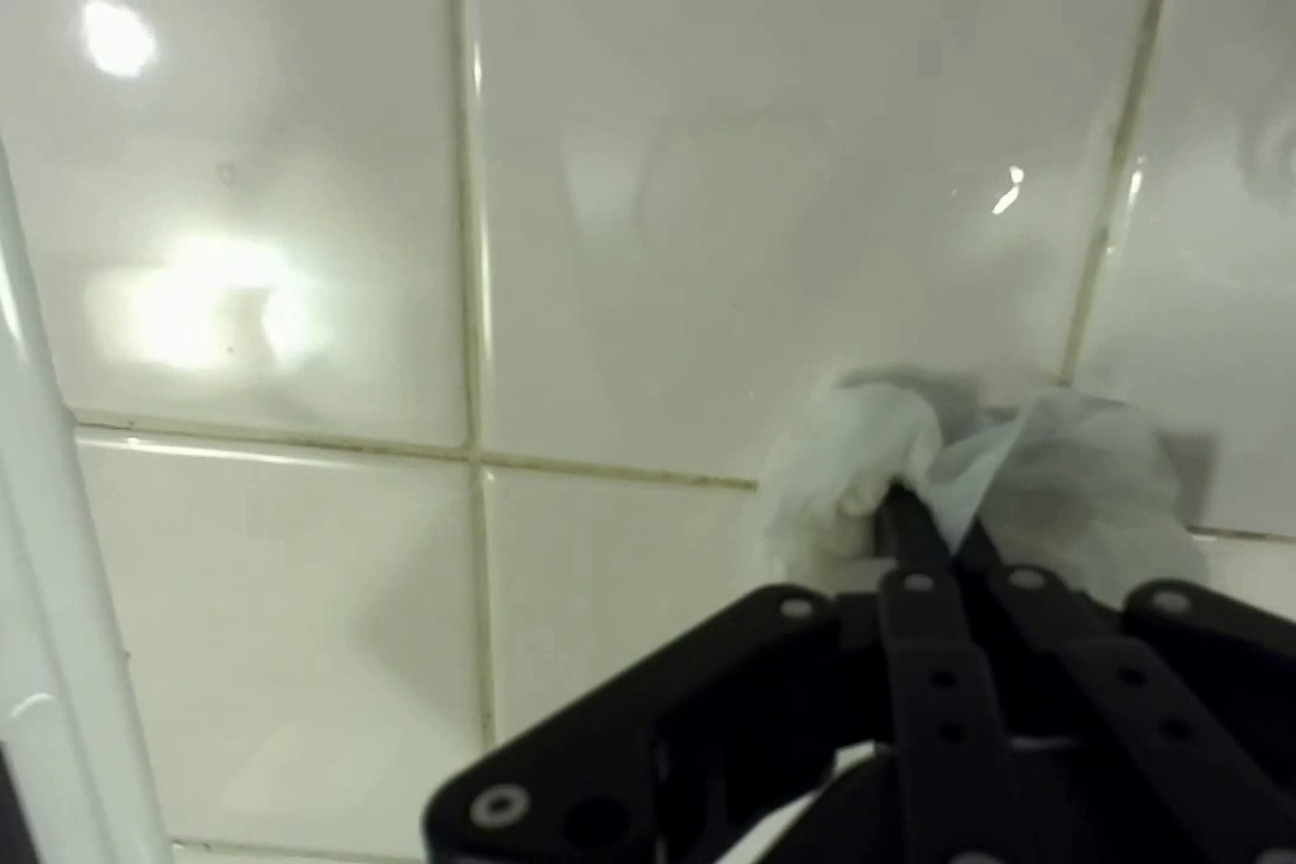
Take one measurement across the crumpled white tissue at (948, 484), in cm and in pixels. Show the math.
Physical span ~ 8.1 cm
Edges: (762, 476), (1181, 495)
Apparent span = sqrt((1181 - 762)**2 + (495 - 476)**2) = 419 px
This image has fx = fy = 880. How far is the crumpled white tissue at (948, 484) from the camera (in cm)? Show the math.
Depth = focal length * physical span / apparent span = 880 * 8.1 / 419 = 17.0 cm
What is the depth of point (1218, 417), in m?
0.165
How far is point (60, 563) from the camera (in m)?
0.190
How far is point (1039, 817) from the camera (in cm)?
8.1
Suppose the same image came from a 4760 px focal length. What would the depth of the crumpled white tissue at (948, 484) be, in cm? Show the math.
Depth = focal length * physical span / apparent span = 4760 * 8.1 / 419 = 92.0 cm
